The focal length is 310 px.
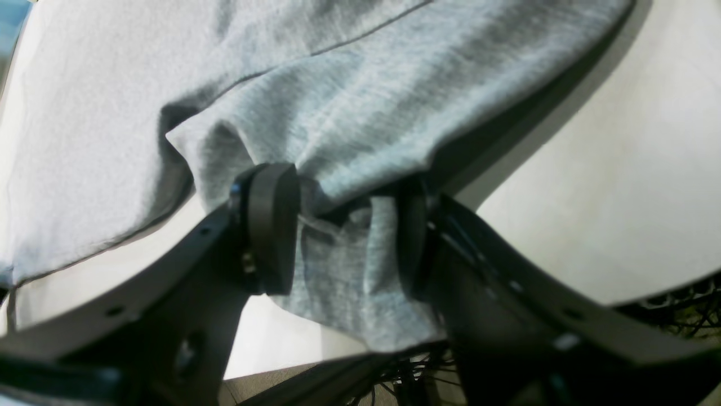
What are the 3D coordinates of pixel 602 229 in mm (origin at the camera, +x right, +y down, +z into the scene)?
(70, 7, 88)

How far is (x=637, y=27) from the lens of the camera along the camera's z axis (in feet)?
0.313

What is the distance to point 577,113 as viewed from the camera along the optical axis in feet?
0.321

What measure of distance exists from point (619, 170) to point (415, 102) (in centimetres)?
6.3

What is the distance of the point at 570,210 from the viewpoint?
93 mm

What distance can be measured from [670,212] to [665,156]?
0.016 m

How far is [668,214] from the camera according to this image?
0.082 metres

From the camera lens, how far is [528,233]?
3.82 inches

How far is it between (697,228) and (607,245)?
0.020m

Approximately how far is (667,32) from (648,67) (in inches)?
0.49

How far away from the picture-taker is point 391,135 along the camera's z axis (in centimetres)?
10.6

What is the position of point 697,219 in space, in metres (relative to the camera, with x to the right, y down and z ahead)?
(0.089, 0.004, 0.080)

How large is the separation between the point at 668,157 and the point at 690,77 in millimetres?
25

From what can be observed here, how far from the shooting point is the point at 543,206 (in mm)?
97

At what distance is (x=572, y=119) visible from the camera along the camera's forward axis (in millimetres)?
98

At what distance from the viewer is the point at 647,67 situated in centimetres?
9.1

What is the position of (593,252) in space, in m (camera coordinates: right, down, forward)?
(0.067, 0.014, 0.089)
